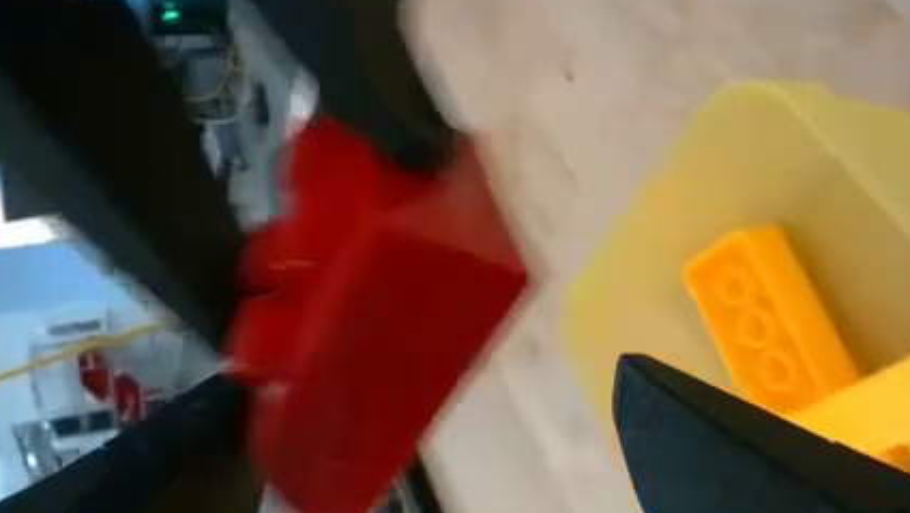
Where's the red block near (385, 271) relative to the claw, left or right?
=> Left, judging by the image.
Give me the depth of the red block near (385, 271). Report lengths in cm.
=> The camera is 6.9 centimeters from the red block near (385, 271).
